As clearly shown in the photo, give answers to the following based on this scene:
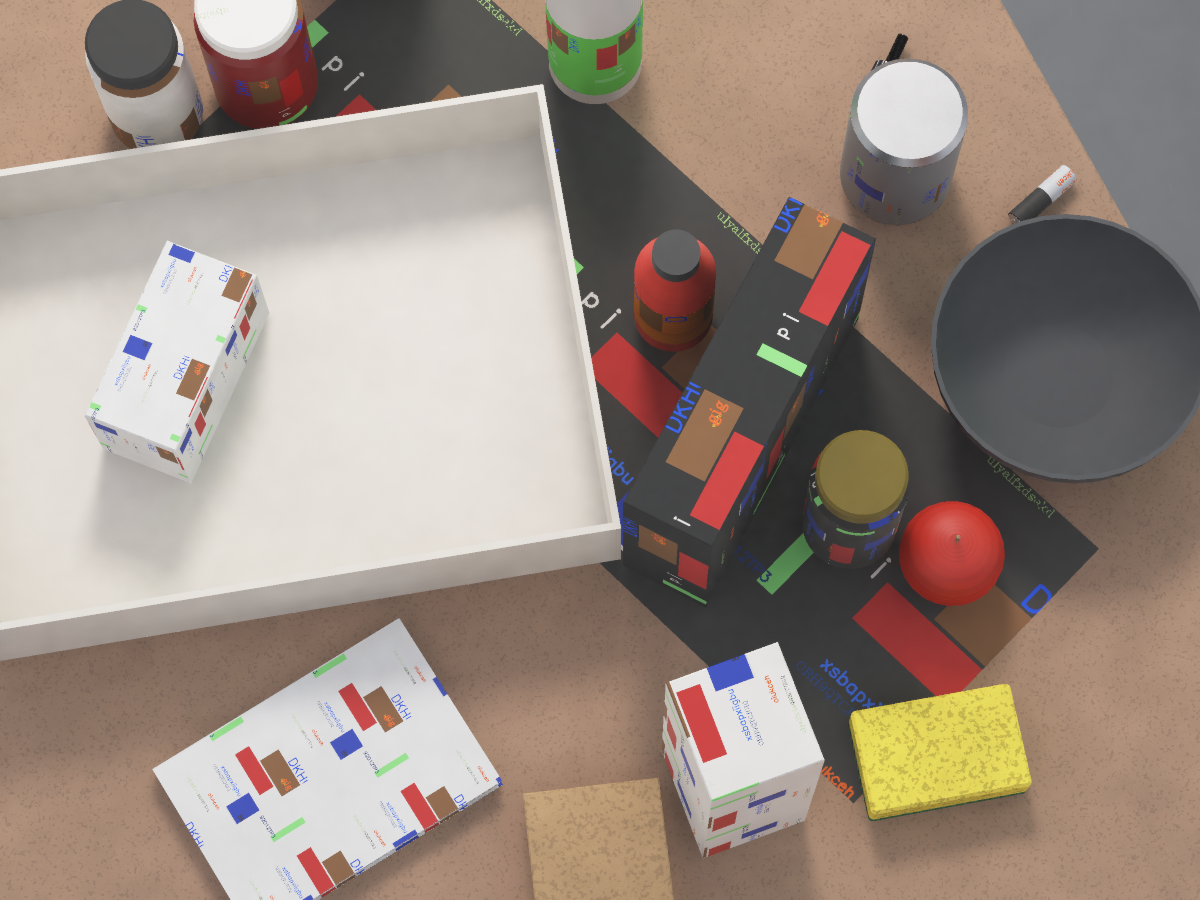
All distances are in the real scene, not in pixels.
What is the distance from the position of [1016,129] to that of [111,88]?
595mm

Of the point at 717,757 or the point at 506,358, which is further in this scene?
the point at 506,358

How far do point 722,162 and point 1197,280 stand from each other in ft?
2.858

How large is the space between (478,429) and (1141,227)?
1.009 meters

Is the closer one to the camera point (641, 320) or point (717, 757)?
point (717, 757)

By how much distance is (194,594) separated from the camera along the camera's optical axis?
1.892m

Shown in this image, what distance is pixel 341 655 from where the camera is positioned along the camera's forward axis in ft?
6.375

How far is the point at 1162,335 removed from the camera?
6.528 ft

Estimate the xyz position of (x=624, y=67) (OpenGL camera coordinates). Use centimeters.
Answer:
(1.6, 25.0, -202.2)

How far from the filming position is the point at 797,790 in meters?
1.801

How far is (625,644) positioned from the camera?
1958 mm

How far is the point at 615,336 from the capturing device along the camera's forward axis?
2.017 metres

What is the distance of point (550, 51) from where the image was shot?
202.9 cm

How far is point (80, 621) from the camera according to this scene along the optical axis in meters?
1.899

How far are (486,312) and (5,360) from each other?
0.314m

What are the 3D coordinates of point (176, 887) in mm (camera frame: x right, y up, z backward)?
(-262, -271, -1916)

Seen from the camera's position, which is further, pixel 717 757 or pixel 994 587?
pixel 994 587

